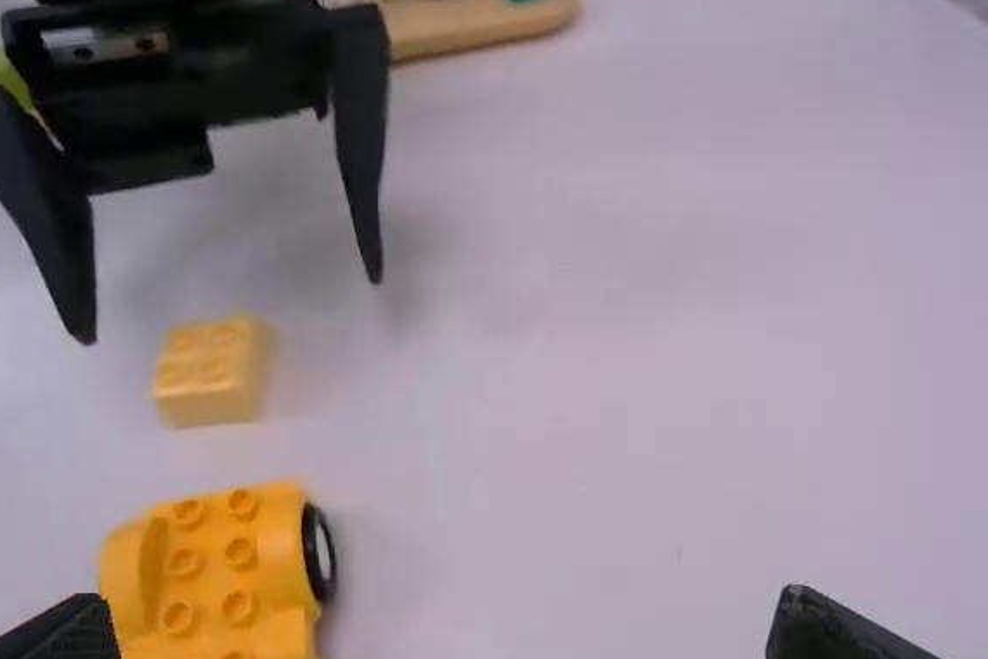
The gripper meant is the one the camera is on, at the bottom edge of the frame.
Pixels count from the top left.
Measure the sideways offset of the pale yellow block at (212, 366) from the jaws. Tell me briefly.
Best guess: 81 mm left.
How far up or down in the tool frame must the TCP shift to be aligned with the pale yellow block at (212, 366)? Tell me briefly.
The gripper should go 29 mm down.
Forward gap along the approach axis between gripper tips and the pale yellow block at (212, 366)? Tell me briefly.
149 mm forward.
